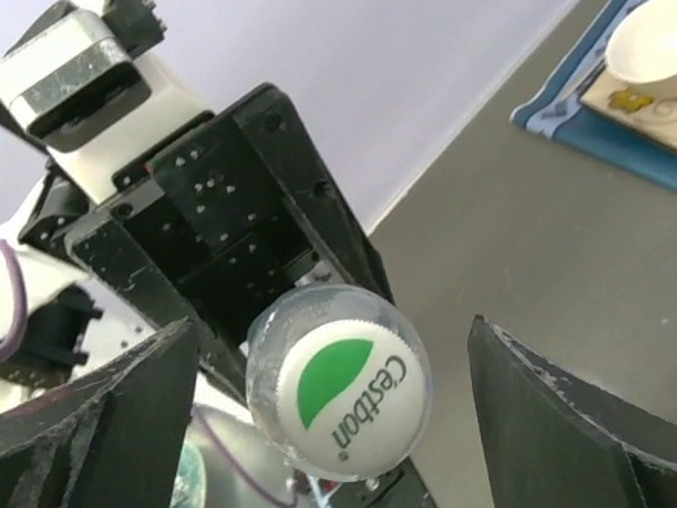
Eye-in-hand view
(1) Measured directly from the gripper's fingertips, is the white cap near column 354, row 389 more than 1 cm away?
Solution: Yep
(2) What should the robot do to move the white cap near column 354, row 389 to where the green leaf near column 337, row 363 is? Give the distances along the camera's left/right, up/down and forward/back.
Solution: Left 0.3 cm, up 0.6 cm, back 0.1 cm
